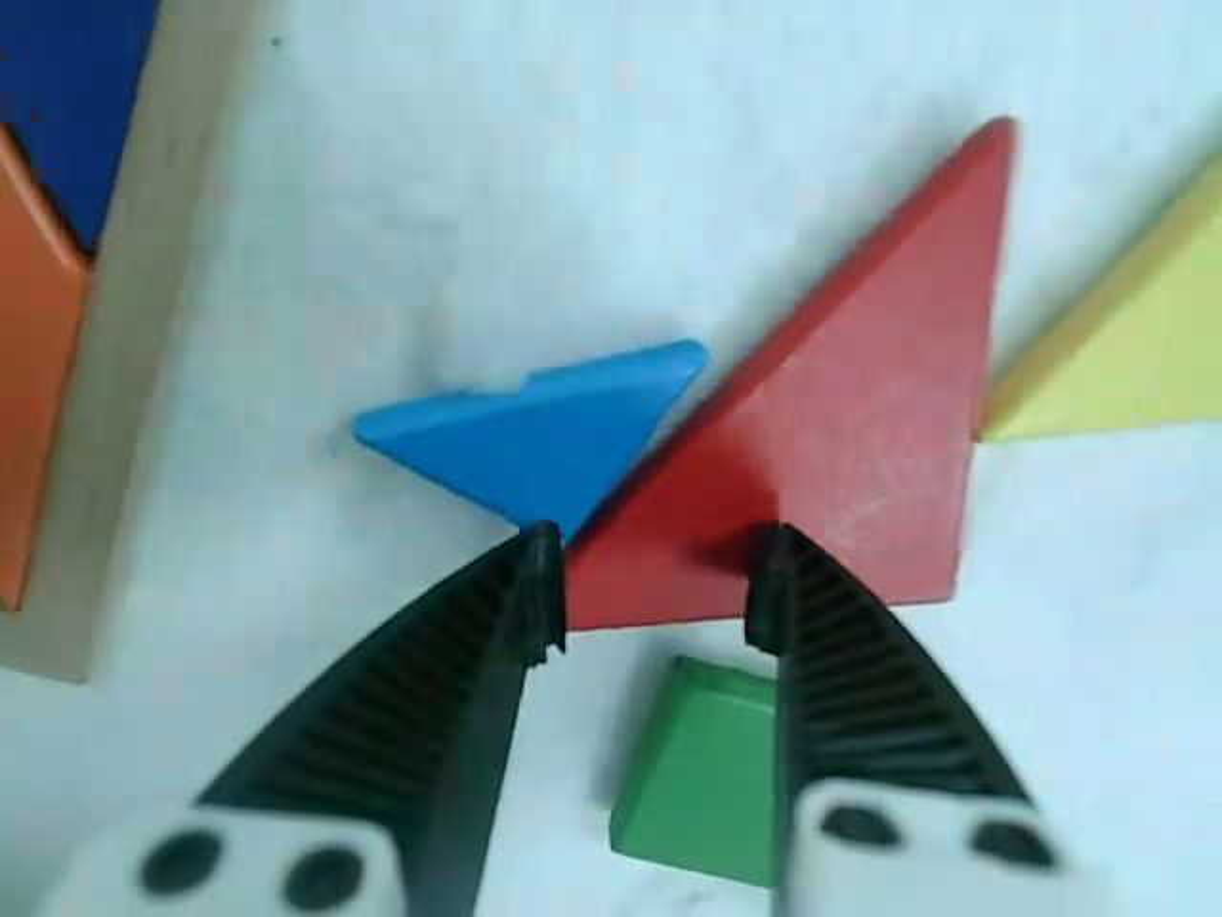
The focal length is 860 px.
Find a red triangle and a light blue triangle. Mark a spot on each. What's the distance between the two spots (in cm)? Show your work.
Red triangle: at (841, 480), depth: about 12.4 cm
Light blue triangle: at (537, 432), depth: about 11.9 cm
Difference in the image plane: about 4.4 cm
Depth difference = 12.4 - 11.9 = 0.5 cm
Straight-line distance = sqrt(difference in the image plane^2 + depth difference^2) = sqrt(4.4^2 + 0.5^2) = 4.4 cm
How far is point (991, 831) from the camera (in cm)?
7.6
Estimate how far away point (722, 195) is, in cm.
11.6
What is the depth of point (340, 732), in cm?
8.9
